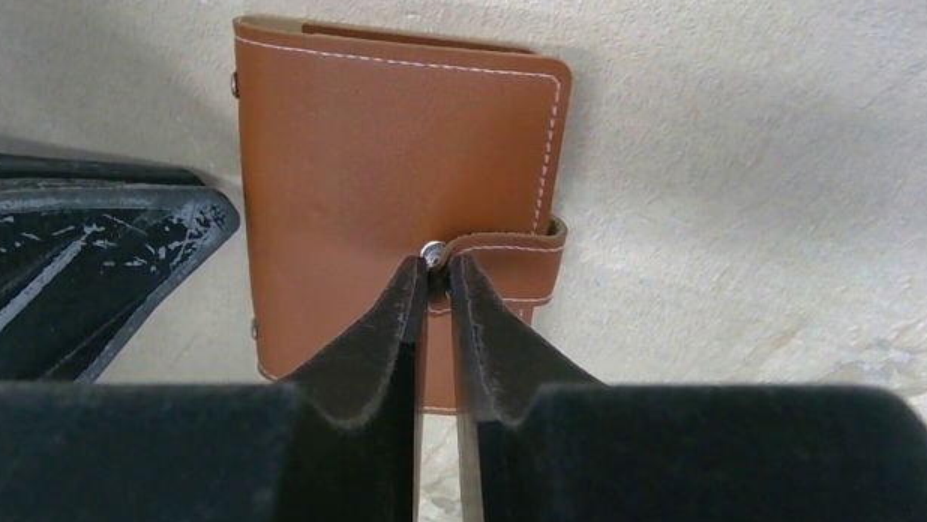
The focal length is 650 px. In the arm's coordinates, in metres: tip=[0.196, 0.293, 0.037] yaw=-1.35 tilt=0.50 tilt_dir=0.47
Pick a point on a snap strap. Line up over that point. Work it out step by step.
Snap strap: at (515, 252)
Spot straight below the gripper: (445, 247)
Gap right in the picture ≈ 0.017 m
Gap up in the picture ≈ -0.001 m
Picture right, in the arm's axes = (cos(yaw), sin(yaw)) = (cos(-1.35), sin(-1.35)) = (0.219, -0.976)
Picture up, in the arm's axes = (-sin(yaw), cos(yaw)) = (0.976, 0.219)
Move = gap right × picture right + gap up × picture up = 0.017 × (0.219, -0.976) + (-0.001) × (0.976, 0.219) = (0.003, -0.017) m
Target = tip + move = (0.196, 0.293) + (0.003, -0.017) = (0.199, 0.276) m
Length of the move = √(0.003² + (-0.017)²) = 0.017 m
Lined up before moving (within 0.02 m)? 0.017 < 0.02, so yes
